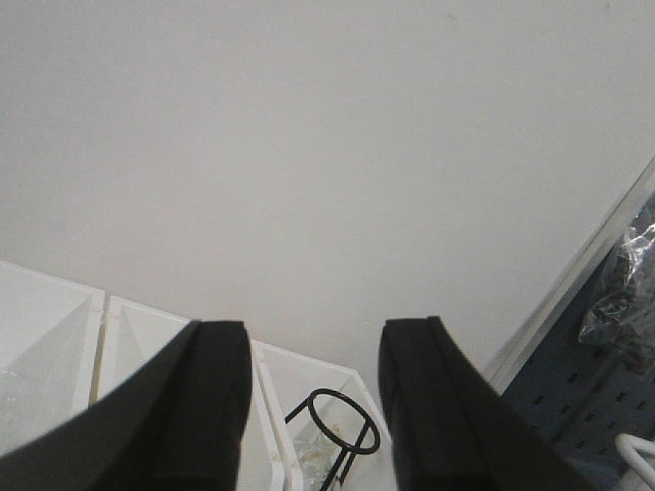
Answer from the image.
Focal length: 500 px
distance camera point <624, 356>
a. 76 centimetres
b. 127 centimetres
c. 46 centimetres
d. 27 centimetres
a.
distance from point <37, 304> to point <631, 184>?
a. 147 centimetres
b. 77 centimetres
b.
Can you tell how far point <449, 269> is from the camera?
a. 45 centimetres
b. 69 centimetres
b.
